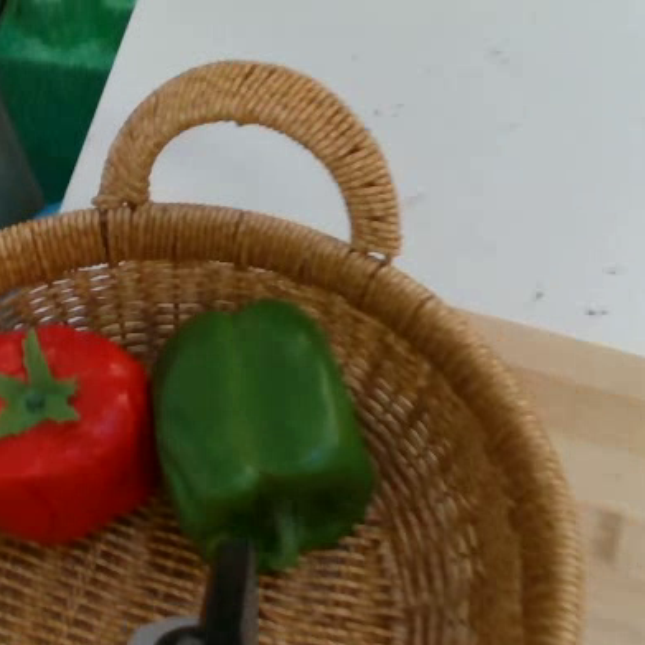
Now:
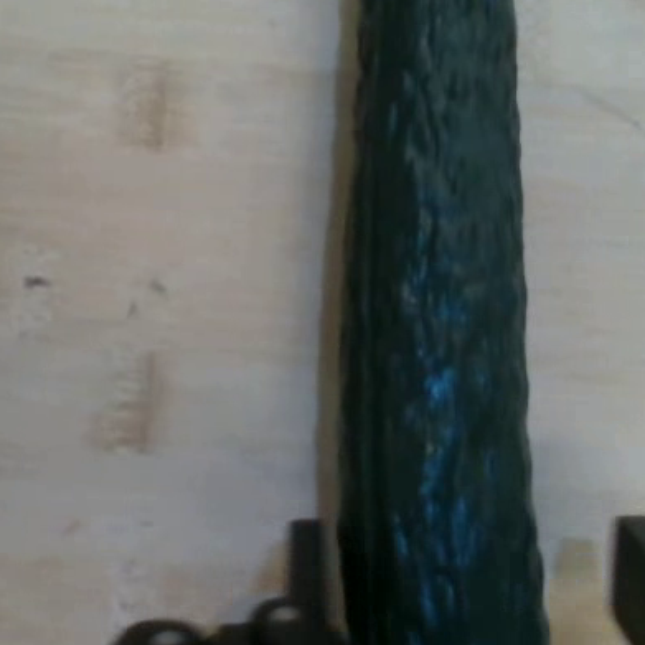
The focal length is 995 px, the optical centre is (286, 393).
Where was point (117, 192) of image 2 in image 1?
out of view
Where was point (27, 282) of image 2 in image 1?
out of view
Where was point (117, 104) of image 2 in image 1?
out of view
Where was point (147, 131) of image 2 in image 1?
out of view
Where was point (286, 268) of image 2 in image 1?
out of view
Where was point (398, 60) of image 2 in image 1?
out of view
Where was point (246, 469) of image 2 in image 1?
out of view
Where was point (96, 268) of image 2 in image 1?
out of view
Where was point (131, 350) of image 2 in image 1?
out of view
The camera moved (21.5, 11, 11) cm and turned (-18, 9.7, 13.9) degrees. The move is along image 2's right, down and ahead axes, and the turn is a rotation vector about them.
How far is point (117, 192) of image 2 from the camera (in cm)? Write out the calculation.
In image 1: out of view, so can't triangulate
Estimated depth ≈ 23.2 cm
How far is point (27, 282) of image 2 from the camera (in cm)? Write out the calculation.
In image 1: out of view, so can't triangulate
Estimated depth ≈ 22.7 cm
